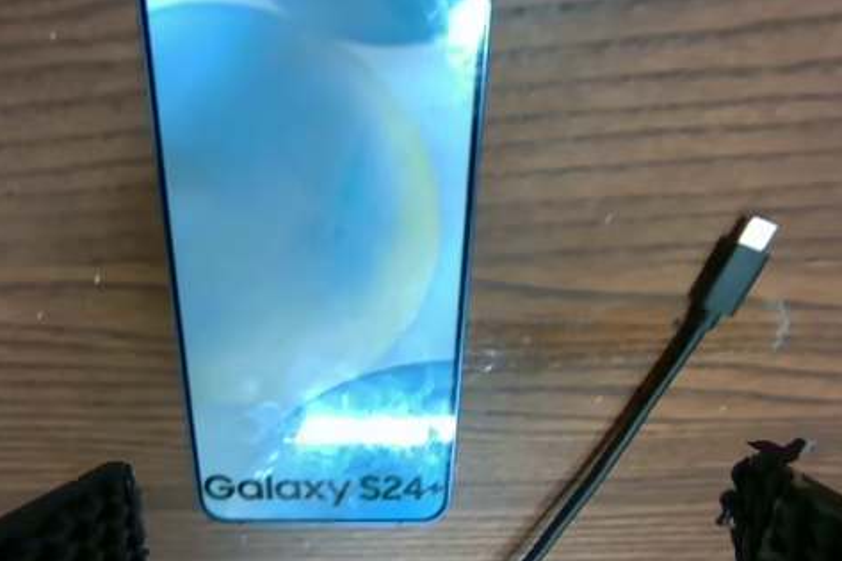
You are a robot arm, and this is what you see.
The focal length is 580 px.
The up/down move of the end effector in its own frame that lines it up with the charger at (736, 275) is 0.007 m up.
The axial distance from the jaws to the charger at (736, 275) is 0.072 m.
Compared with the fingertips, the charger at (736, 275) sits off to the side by 0.086 m to the right.
